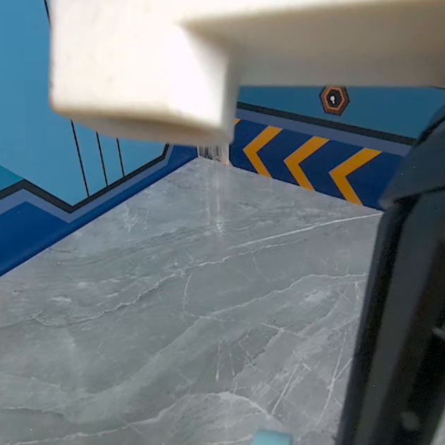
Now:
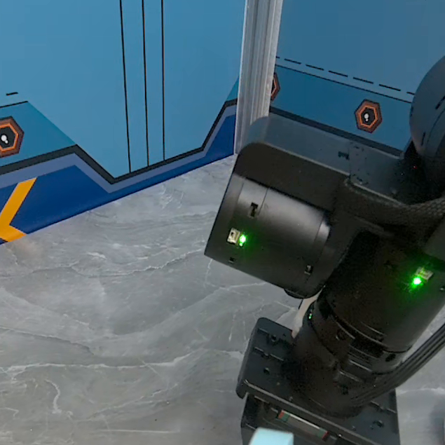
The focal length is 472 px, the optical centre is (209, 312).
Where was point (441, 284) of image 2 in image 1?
moved
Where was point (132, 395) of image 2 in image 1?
out of view
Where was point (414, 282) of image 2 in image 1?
moved
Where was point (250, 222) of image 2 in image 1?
moved
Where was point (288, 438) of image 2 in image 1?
moved
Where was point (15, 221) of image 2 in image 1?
out of view
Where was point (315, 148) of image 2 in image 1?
moved
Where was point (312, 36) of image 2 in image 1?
hidden
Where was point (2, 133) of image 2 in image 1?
out of view
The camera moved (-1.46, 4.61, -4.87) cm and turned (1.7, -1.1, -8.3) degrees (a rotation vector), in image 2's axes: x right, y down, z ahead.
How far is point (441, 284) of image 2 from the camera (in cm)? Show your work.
In image 1: it moved, so can't triangulate
Depth by eye ≈ 21.8 cm
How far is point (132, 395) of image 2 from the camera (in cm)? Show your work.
In image 1: out of view, so can't triangulate
Depth by eye ≈ 43.0 cm
